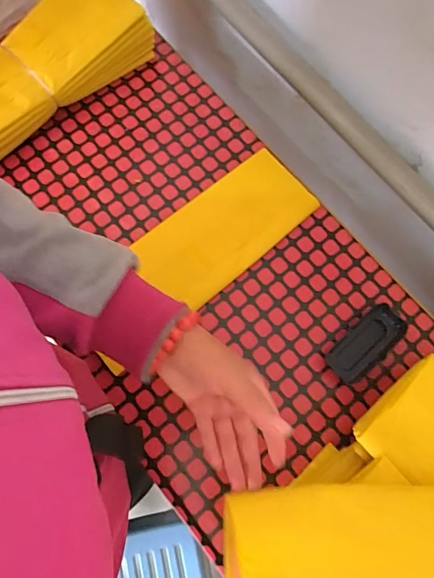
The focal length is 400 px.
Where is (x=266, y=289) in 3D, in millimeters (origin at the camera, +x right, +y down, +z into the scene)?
(67, 1, 540)

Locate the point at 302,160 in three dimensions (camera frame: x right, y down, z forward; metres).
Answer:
(0.166, -0.249, 0.774)

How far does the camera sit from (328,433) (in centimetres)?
49.2

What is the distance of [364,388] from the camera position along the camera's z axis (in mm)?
512

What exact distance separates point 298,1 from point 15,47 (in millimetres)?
710

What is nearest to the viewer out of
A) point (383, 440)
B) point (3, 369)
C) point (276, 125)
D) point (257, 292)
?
point (3, 369)

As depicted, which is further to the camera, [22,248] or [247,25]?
[247,25]

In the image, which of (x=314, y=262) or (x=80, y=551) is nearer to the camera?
(x=80, y=551)

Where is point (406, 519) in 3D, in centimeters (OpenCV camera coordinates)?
(14.6, 17.7, 30.7)

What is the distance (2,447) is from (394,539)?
27.9 centimetres

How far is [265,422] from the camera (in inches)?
11.65

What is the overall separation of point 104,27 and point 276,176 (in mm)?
343

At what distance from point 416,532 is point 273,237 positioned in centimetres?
36.8

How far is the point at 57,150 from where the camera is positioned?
0.580 meters

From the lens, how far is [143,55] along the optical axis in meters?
0.624

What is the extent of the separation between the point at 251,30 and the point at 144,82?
0.176 metres

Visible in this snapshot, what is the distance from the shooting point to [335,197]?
2.490ft

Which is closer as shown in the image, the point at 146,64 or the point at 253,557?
the point at 253,557

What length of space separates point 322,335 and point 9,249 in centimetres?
38.5

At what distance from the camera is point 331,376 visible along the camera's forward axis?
1.692 ft

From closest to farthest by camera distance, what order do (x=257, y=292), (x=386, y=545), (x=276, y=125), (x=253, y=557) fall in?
(x=253, y=557)
(x=386, y=545)
(x=257, y=292)
(x=276, y=125)

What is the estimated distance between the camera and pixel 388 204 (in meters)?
0.670

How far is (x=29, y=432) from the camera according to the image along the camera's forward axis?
0.689 feet
